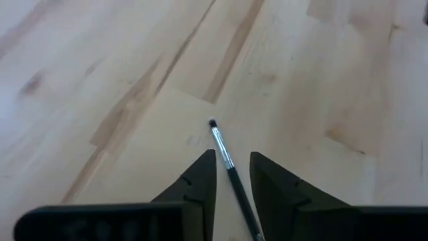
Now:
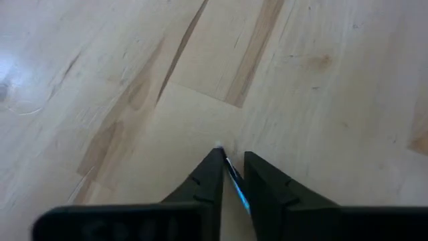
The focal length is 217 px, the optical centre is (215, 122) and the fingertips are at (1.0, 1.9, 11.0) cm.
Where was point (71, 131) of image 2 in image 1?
[88, 114]
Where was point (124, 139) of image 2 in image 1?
[129, 121]
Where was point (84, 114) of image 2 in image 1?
[99, 102]
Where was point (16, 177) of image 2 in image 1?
[42, 144]
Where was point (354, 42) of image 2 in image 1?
[291, 68]
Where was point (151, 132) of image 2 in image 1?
[149, 117]
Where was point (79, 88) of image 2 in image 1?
[98, 84]
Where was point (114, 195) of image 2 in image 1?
[117, 161]
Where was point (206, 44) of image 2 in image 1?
[193, 61]
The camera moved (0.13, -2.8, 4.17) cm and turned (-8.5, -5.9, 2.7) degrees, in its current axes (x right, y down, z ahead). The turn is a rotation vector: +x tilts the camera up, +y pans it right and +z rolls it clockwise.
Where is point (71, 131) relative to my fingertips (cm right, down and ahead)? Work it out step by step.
Same point in image 1: (88, 114)
Lens distortion: small
Without the rotation = (88, 114) rotated by (8.5, 5.9, -2.7) degrees = (114, 88)
Parallax in x = 114 − 71 = 43 px
Pixels from centre = 114 − 215 = -101 px
Depth = (focal length × move right − pixels from centre × move ahead) ÷ parallax = (217 × 0.13 − (-101) × 4.17) ÷ 43 = (28.21 − (-421.17)) ÷ 43 = 449.38 ÷ 43 = 10.5 cm
Right of the camera = (x − centre x) × depth ÷ focal length = (71 − 215) × 10.5 ÷ 217 = -7.0 cm
Down from the camera = (y − centre y) × depth ÷ focal length = (131 − 122) × 10.5 ÷ 217 = 0.4 cm
Offset = (right, down, depth) − fingertips = (-7.0, 0.4, 10.5) − (1.0, 1.9, 11.0) = (-8.0, -1.5, -0.5) cm
If I closed now, would that point be between the fingertips? no
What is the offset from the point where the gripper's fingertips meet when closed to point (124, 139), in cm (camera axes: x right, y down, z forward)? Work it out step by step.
Same point in image 1: (129, 121)
Lens distortion: small
Without the rotation = (129, 121) rotated by (8.5, 5.9, -2.7) degrees = (153, 93)
Parallax in y = 93 − 139 = -46 px
Pixels from centre = 93 − 122 = -29 px
Depth = (focal length × move down − pixels from centre × move ahead) ÷ parallax = (217 × (-2.8) − (-29) × 4.17) ÷ (-46) = (-607.6 − (-120.93)) ÷ (-46) = -486.67 ÷ (-46) = 10.6 cm
Right of the camera = (x − centre x) × depth ÷ focal length = (124 − 215) × 10.6 ÷ 217 = -4.4 cm
Down from the camera = (y − centre y) × depth ÷ focal length = (139 − 122) × 10.6 ÷ 217 = 0.8 cm
Offset = (right, down, depth) − fingertips = (-4.4, 0.8, 10.6) − (1.0, 1.9, 11.0) = (-5.4, -1.1, -0.4) cm
If I closed now, would that point be between the fingertips? no
